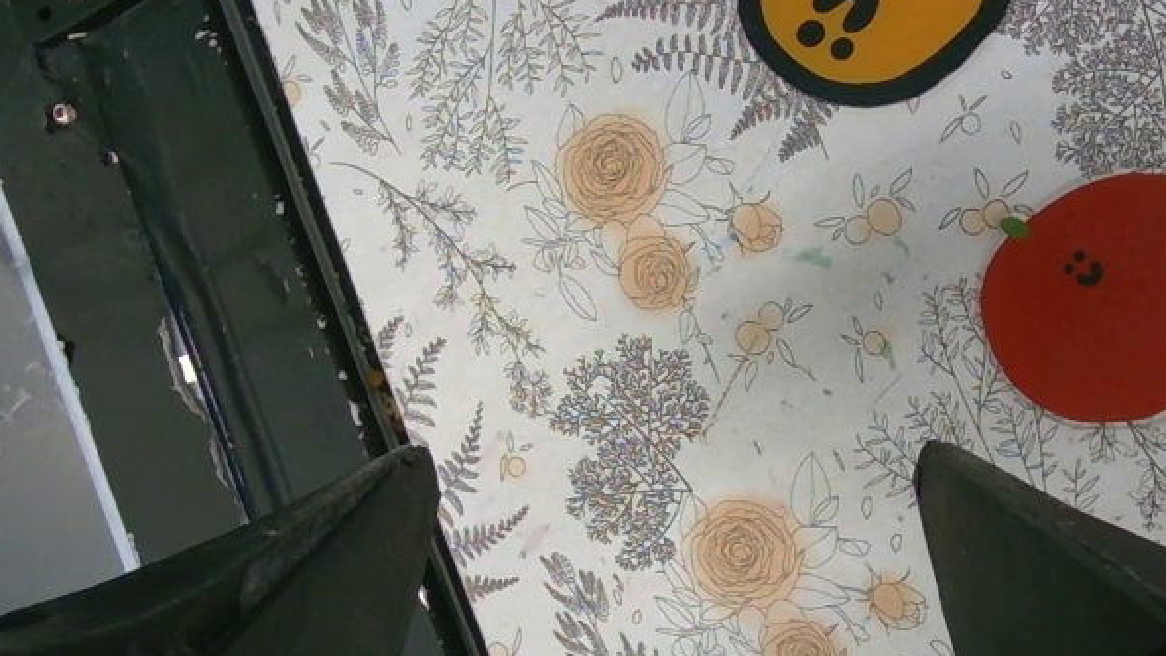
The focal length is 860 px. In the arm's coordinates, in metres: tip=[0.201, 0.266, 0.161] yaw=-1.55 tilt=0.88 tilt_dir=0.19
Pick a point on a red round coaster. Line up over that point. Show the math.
Red round coaster: at (1121, 280)
Spot straight below the gripper: (772, 405)
Error right in the image: about 0.115 m
Error up in the image: about 0.042 m
Image right, in the arm's axes = (cos(yaw), sin(yaw)) = (cos(-1.55), sin(-1.55)) = (0.021, -1.000)
Image up, in the arm's axes = (-sin(yaw), cos(yaw)) = (1.000, 0.021)
Move = error right * image right + error up * image up = 0.115 * (0.021, -1.000) + 0.042 * (1.000, 0.021) = (0.044, -0.114) m
Target = tip + move = (0.201, 0.266) + (0.044, -0.114) = (0.245, 0.152) m
Distance to move = sqrt(0.044^2 + (-0.114)^2) = 0.122 m
Already lined up (within 0.02 m)? 0.122 >= 0.02, so no
